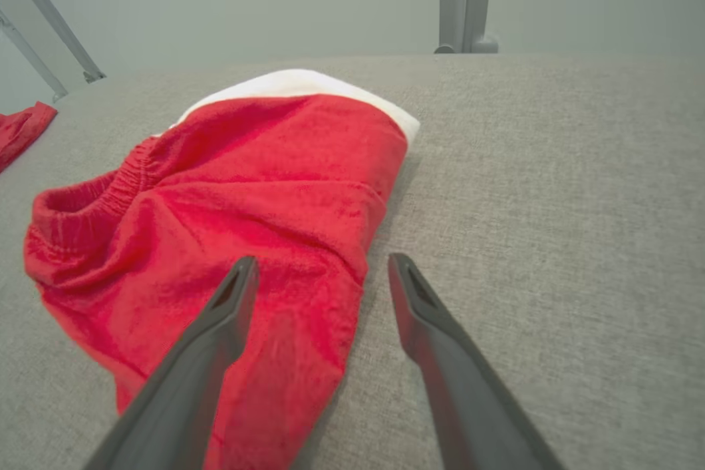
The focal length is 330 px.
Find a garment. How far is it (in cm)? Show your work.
Position in the image: (261, 180)
Edges: (34, 205), (358, 304)
Size in the image = √((358 - 34)² + (304 - 205)²) = 339 px
Actual size ≈ 14.0 cm
Distance = focal length × actual size / size in the image = 330 × 14.0 / 339 = 13.6 cm
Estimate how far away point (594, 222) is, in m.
0.136
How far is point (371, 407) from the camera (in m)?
0.117
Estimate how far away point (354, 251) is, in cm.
12.3
